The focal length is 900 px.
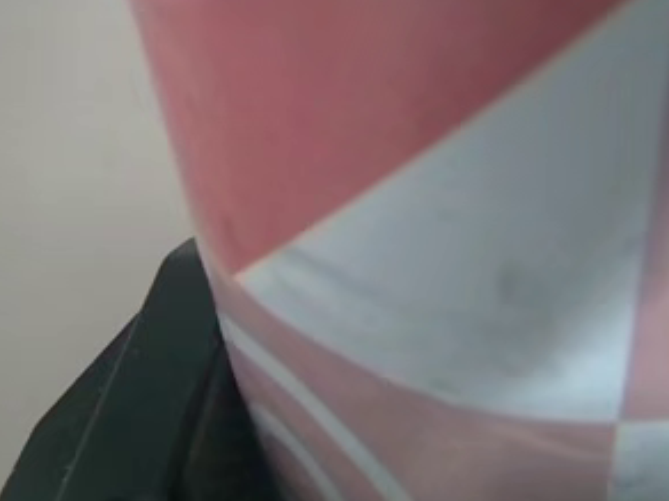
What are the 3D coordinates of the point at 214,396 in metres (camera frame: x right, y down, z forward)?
(-0.008, 0.010, 0.064)

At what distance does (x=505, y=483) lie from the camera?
54 mm

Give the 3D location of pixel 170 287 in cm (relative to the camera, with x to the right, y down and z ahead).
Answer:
(-1.3, 0.3, 7.4)

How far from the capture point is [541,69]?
0.043 m

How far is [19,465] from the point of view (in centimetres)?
6.6

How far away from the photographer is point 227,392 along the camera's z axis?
2.60 inches

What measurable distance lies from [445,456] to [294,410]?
1.1 centimetres

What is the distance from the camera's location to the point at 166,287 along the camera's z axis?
0.242ft

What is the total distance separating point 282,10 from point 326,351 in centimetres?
2.0

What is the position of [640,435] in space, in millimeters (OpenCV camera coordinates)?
(17, 11, 50)

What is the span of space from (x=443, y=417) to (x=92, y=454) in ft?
0.080

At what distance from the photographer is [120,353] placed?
7.0 centimetres

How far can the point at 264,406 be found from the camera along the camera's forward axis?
6.3cm

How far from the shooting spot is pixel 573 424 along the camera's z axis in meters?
0.051

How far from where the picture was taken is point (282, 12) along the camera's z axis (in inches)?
1.83
